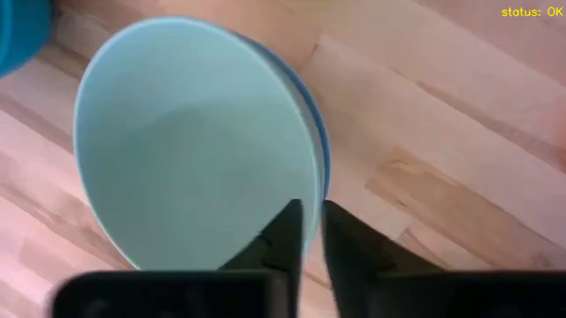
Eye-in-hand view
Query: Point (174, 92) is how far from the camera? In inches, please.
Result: 6.4 inches
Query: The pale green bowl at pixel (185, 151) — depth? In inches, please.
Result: 7.2 inches
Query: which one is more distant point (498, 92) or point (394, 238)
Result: point (394, 238)
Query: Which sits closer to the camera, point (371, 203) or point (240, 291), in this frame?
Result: point (240, 291)
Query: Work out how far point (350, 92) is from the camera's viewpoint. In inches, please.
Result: 8.8 inches
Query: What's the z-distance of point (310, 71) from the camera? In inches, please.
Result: 8.9 inches
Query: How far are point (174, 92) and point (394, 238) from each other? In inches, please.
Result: 8.1 inches
